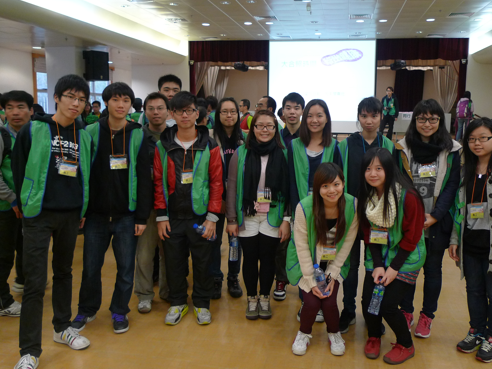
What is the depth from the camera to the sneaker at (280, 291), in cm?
371.3
